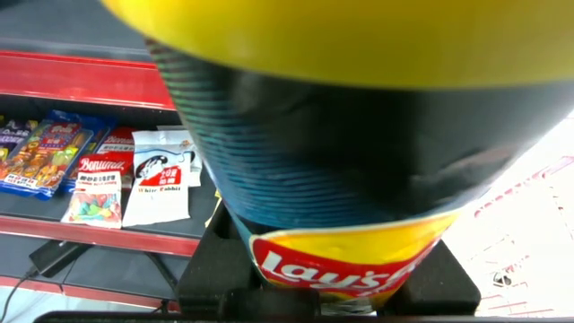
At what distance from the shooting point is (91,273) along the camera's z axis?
95.9 centimetres

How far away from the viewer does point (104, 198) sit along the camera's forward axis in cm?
62.7

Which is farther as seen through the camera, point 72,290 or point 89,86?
point 72,290

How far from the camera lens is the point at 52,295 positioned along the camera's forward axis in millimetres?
981

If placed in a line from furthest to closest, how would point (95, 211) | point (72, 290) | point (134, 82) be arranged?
point (72, 290), point (95, 211), point (134, 82)

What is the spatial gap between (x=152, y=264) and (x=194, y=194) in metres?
0.475

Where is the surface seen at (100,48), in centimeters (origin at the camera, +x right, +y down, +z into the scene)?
(-16.6, -10.2, 26.3)

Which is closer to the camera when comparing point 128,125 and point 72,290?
point 128,125

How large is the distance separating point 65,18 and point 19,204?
21.37 inches

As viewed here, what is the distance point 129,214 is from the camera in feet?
2.021

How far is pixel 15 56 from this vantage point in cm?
26.7

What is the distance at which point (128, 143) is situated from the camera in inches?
27.97

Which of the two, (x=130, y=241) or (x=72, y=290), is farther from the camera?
(x=72, y=290)

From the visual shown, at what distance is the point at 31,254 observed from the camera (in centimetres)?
94.7

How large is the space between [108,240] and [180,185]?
194 millimetres

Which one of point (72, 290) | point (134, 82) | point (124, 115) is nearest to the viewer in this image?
point (134, 82)

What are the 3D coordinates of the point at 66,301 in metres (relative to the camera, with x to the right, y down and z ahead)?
(-0.729, 0.464, 0.979)

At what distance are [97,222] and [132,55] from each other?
0.492m

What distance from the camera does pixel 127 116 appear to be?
0.759 meters

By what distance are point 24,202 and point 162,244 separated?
1.062 ft

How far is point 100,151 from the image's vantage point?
69.5 cm

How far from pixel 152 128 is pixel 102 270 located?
1.785ft

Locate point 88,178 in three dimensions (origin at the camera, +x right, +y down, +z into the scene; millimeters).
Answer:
(-430, 37, 639)
